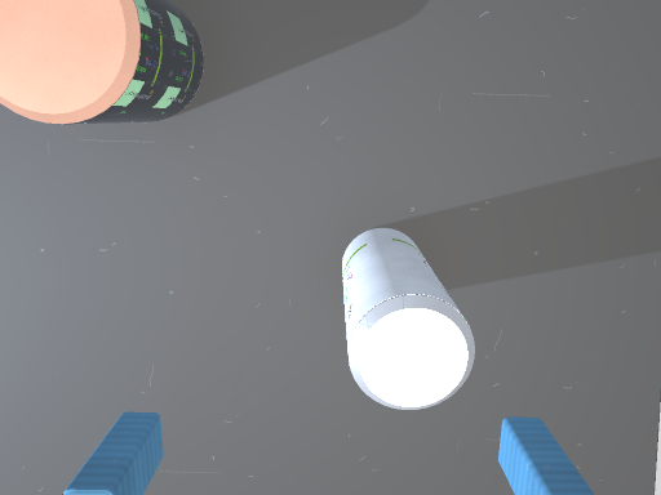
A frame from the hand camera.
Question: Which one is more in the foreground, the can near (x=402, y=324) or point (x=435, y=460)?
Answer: can near (x=402, y=324)

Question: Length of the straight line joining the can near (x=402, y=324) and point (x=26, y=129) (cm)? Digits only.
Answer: 26.8

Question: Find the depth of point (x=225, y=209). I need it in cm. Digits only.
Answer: 32.3

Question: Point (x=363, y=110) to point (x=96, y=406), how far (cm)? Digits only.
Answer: 28.3

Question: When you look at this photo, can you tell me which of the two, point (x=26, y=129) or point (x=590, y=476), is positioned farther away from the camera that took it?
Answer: point (x=590, y=476)

